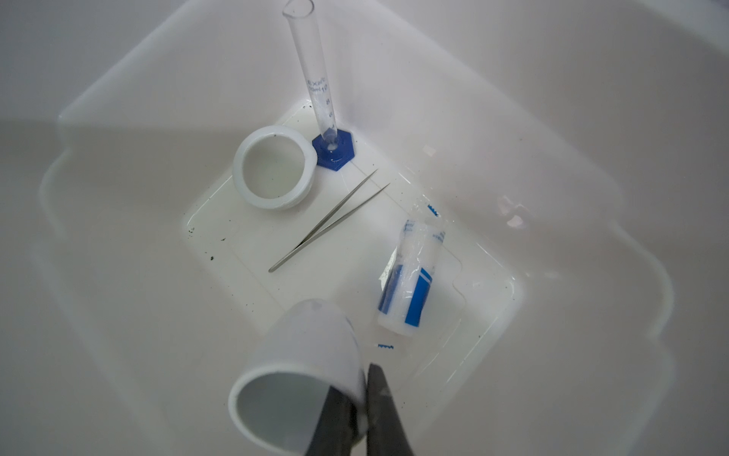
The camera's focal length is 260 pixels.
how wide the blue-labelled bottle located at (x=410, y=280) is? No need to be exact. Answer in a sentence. The real-world width of the blue-labelled bottle located at (x=410, y=280) is close to 3 cm.
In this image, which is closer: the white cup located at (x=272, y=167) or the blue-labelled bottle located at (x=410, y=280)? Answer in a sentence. The white cup located at (x=272, y=167) and the blue-labelled bottle located at (x=410, y=280) differ in depth, and the closer of them is the blue-labelled bottle.
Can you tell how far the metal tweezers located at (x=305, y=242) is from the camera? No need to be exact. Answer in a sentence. The z-distance from the camera to the metal tweezers located at (x=305, y=242) is 23 cm.
